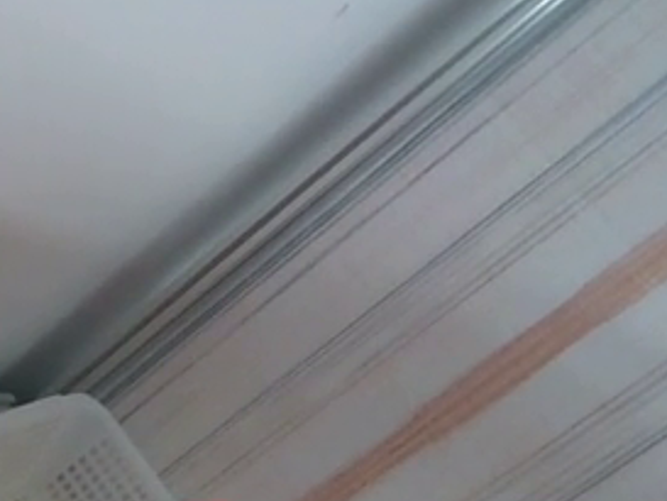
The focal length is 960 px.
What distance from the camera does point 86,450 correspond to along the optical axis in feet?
2.994

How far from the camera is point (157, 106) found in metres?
0.841

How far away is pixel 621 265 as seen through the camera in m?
0.891

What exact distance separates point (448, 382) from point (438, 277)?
0.099m

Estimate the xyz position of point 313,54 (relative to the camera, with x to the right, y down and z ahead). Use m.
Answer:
(-0.021, -0.188, 0.926)

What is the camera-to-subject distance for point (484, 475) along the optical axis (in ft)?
2.948

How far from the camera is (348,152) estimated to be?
3.224 feet

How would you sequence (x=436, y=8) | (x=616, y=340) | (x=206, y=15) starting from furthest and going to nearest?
1. (x=436, y=8)
2. (x=616, y=340)
3. (x=206, y=15)

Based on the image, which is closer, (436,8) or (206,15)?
(206,15)

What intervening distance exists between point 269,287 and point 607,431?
34.1cm

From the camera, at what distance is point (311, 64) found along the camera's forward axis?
37.11 inches

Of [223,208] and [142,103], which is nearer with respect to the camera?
[142,103]

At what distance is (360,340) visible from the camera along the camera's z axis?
95.5 cm

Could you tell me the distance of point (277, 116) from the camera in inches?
38.71

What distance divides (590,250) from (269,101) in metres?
0.325

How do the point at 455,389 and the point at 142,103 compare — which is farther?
the point at 455,389

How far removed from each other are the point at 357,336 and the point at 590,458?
0.760 feet

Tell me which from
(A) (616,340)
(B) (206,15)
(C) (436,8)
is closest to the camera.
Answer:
(B) (206,15)

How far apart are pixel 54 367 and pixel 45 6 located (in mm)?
520

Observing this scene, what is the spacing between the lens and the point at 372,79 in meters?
1.002

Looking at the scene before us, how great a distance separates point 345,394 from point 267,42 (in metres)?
0.347

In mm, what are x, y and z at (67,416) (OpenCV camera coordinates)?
(-251, 158, 878)

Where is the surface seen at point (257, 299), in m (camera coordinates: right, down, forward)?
(-0.080, 0.051, 0.995)
